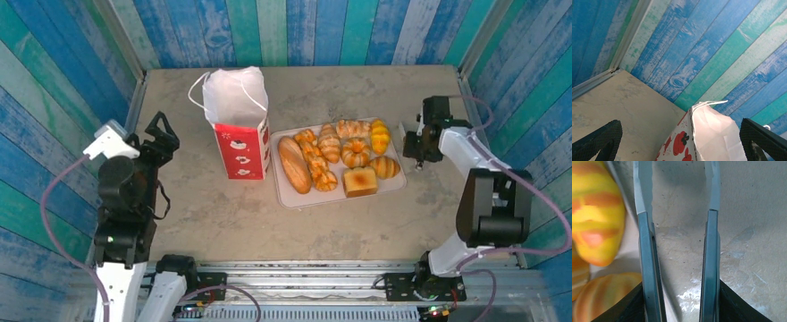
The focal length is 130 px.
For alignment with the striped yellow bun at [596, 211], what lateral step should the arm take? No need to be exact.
3 in left.
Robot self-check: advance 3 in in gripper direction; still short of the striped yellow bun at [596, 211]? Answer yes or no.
No.
